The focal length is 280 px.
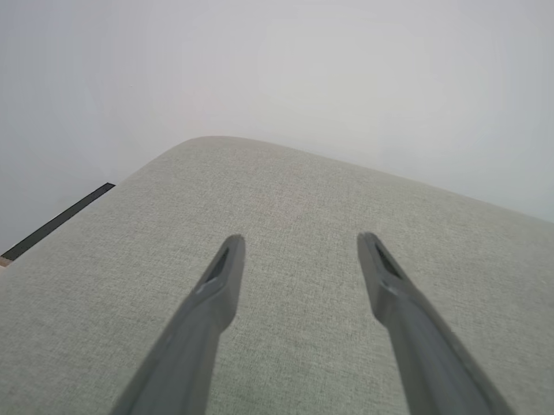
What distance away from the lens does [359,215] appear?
0.29 m

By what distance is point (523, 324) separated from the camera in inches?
8.24

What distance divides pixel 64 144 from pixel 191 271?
0.59 meters

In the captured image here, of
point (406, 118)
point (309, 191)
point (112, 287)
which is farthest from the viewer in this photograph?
point (406, 118)

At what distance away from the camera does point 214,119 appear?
1.765 feet

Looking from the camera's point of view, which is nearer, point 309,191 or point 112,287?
point 112,287

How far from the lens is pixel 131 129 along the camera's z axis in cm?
58.1

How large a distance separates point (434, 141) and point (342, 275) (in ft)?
1.17

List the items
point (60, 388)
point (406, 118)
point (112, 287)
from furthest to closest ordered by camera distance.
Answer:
point (406, 118)
point (112, 287)
point (60, 388)

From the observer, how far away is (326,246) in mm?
253

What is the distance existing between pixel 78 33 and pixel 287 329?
59.5 cm

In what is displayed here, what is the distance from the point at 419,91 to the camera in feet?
1.38

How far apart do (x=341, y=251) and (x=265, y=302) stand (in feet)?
0.28

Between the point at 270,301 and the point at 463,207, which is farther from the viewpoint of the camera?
the point at 463,207

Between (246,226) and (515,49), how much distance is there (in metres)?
0.45

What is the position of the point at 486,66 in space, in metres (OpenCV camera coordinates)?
(0.309, -0.210, 0.379)

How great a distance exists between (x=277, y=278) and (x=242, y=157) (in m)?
0.19

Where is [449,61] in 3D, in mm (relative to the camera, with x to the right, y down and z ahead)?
(255, -218, 388)

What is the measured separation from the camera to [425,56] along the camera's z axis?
1.284 ft

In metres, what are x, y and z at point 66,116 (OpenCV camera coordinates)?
(-0.424, -0.184, 0.581)

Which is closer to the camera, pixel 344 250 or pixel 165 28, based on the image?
pixel 344 250

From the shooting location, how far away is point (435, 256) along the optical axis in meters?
0.26

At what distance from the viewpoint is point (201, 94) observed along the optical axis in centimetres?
51.4
